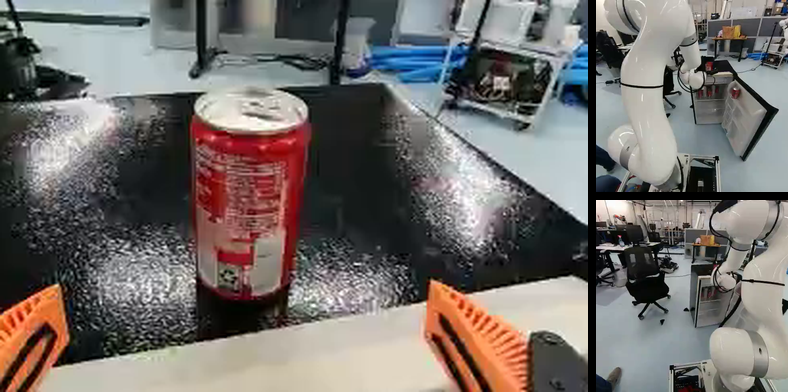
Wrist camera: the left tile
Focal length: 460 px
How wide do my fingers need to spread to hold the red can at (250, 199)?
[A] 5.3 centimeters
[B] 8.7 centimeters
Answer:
A
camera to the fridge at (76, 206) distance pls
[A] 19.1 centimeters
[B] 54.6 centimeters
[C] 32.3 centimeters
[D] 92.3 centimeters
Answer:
C
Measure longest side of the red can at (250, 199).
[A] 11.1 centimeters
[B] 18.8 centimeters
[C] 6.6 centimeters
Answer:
A
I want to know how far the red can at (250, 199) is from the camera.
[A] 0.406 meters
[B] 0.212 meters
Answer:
B
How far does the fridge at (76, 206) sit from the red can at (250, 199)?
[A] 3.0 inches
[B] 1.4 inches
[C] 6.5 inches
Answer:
C
